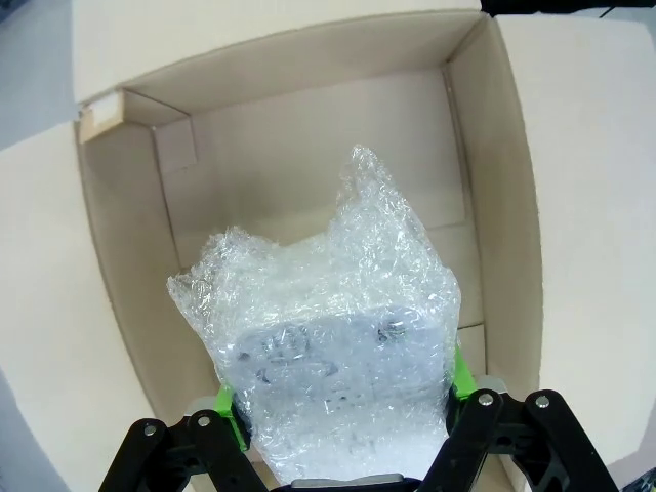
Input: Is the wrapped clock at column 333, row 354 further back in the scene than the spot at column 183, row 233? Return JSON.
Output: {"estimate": false}
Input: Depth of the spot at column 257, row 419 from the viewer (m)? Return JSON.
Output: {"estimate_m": 0.114}
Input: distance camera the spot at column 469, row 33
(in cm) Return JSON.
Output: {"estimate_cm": 18.4}
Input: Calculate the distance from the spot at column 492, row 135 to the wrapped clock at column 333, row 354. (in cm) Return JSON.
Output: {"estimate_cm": 17.7}
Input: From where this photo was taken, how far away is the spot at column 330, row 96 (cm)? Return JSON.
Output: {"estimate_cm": 26.6}
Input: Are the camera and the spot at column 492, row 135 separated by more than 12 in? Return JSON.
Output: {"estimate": false}
